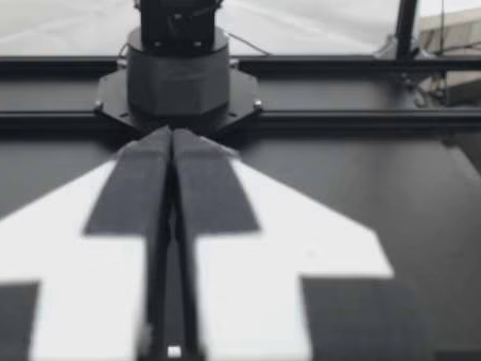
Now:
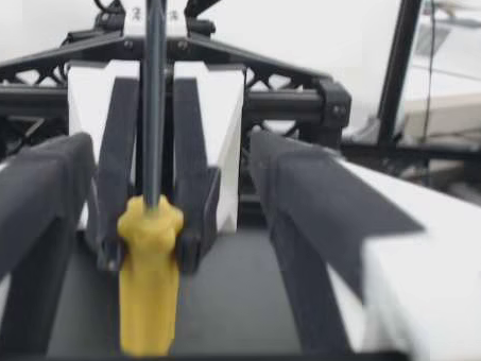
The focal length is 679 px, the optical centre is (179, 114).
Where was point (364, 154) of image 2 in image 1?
[385, 70]
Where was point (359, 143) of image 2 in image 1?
[380, 60]
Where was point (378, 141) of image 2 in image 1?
[397, 57]
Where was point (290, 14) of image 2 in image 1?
out of view
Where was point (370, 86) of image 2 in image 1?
[388, 8]
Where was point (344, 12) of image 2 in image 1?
out of view
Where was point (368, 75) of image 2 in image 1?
out of view
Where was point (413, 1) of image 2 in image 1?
out of view
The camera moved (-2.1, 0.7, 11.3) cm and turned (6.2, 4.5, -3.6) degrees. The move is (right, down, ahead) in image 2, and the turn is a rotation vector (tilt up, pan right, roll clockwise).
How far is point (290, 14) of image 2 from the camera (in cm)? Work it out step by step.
In image 1: out of view, so can't triangulate
Depth ≈ 82.0 cm
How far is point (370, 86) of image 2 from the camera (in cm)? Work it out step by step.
In image 1: (388, 8)
Lens distortion: small
With the camera's turn undone = (388, 8) rotated by (-6.2, -4.5, 3.6) degrees = (333, 95)
Parallax in x = 333 − 370 = -37 px
Pixels from centre = 333 − 179 = 154 px
Depth = (focal length × move right − pixels from centre × move ahead) / parallax = (679 × (-2.1) − 154 × 11.3) / (-37) = (-1425.9 − 1740.2) / (-37) = -3166.1 / (-37) = 85.6 cm
